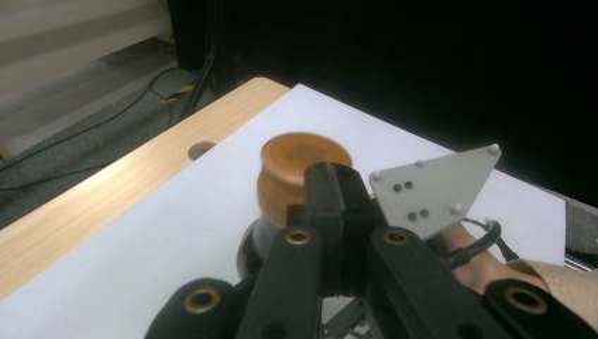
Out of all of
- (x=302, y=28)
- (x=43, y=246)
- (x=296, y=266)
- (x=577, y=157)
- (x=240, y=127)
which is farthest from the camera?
(x=302, y=28)

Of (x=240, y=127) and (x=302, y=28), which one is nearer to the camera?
(x=240, y=127)

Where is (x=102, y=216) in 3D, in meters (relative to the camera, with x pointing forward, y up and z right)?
(0.392, -0.060, -0.254)

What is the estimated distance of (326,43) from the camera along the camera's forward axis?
105.0 centimetres

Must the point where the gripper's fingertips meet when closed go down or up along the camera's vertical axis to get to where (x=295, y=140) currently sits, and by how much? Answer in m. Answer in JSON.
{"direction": "up", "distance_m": 0.022}

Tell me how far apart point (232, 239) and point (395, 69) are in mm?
788

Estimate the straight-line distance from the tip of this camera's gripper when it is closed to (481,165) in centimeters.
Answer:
12.0

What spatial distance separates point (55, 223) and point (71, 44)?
50.14 inches

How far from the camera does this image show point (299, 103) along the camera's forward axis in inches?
22.99

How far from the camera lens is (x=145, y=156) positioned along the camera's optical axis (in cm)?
47.2

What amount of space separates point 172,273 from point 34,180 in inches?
49.84

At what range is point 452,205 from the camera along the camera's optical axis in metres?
0.165

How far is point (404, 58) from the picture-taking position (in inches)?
35.67

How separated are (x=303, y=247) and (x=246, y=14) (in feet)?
4.413

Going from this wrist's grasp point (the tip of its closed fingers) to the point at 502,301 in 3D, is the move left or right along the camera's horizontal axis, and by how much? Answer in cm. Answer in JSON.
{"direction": "right", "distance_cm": 2.7}

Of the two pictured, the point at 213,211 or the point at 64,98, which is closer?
the point at 213,211

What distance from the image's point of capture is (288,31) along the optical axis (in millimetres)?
1137

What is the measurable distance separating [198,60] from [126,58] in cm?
59.5

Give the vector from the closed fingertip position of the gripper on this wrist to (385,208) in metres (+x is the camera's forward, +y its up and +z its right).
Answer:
(0.062, -0.015, 0.040)

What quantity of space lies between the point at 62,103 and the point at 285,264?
6.282 feet

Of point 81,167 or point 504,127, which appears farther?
point 81,167

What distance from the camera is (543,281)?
0.228 m

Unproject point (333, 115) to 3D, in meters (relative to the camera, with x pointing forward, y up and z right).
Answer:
(0.572, 0.102, 0.064)

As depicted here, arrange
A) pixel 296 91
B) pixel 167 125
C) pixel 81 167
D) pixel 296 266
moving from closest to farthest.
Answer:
pixel 296 266, pixel 296 91, pixel 81 167, pixel 167 125

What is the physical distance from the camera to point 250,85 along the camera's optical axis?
0.644 meters

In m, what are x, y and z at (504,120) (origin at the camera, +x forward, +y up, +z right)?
(0.825, 0.133, 0.557)

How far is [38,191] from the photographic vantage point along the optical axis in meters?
1.174
